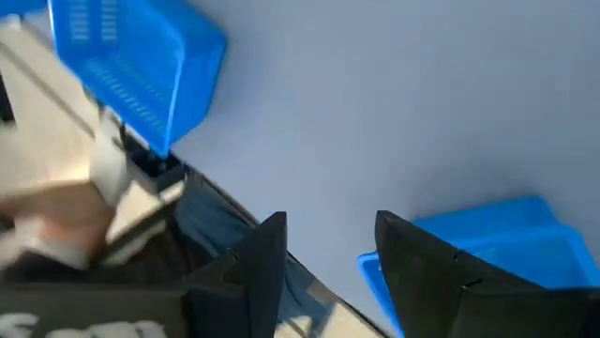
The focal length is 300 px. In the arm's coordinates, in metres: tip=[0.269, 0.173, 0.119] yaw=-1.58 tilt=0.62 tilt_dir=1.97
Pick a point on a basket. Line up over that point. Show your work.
Basket: at (141, 47)
Spot straight below the gripper: (422, 110)
Gap right in the picture ≈ -0.278 m
Gap up in the picture ≈ 0.009 m
Picture right, in the arm's axes = (cos(yaw), sin(yaw)) = (cos(-1.58), sin(-1.58)) = (-0.009, -1.000)
Picture up, in the arm's axes = (-sin(yaw), cos(yaw)) = (1.000, -0.009)
Move = gap right × picture right + gap up × picture up = -0.278 × (-0.009, -1.000) + 0.009 × (1.000, -0.009) = (0.012, 0.278) m
Goal = tip + move = (0.269, 0.173) + (0.012, 0.278) = (0.281, 0.451) m
Distance to move = √(0.012² + 0.278²) = 0.278 m
Lined up before moving (within 0.02 m)? 0.278 ≥ 0.02, so no
